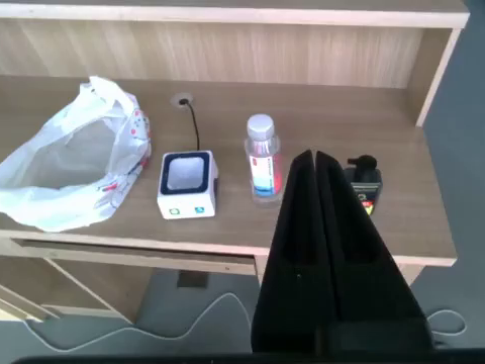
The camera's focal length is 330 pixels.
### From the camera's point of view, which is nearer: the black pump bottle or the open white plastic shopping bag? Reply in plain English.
The black pump bottle is the nearer one.

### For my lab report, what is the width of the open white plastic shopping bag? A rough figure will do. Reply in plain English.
The open white plastic shopping bag: about 31 cm.

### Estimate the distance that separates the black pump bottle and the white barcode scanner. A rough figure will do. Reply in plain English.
approx 32 cm

